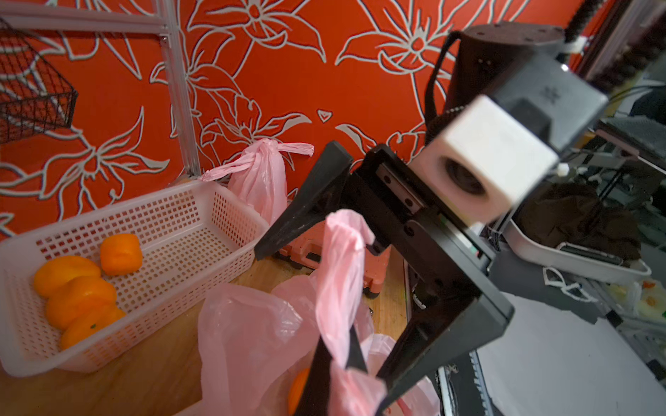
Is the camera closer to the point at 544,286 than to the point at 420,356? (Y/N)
N
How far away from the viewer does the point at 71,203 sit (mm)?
528mm
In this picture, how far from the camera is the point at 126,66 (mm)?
562mm
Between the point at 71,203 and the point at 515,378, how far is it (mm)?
946mm
